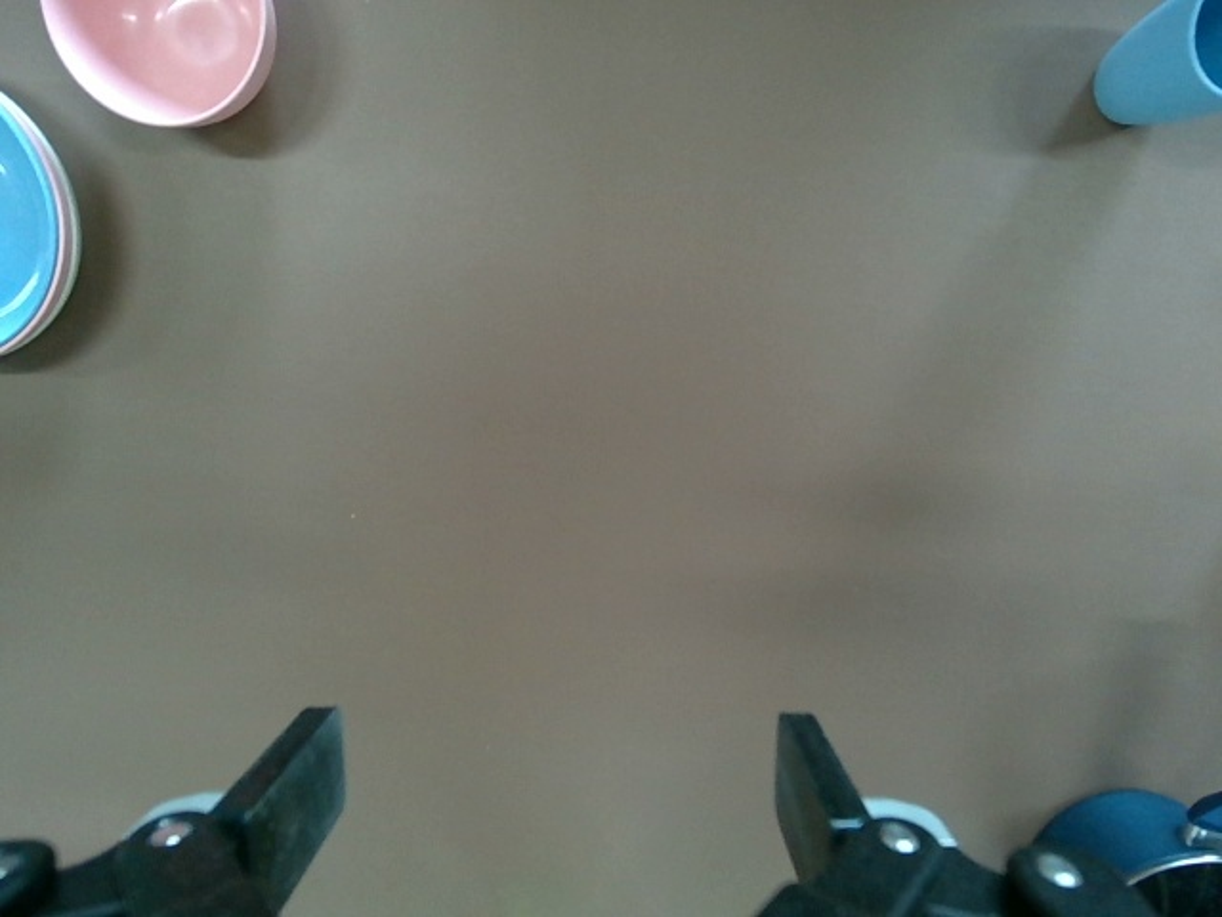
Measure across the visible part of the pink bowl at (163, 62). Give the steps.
Real size ≈ 12.2 cm
Edges: (63, 63), (270, 63)
Size in the image = 270 − 63 = 207 px
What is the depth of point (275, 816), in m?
0.120
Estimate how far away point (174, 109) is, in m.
0.483
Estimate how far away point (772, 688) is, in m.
0.590
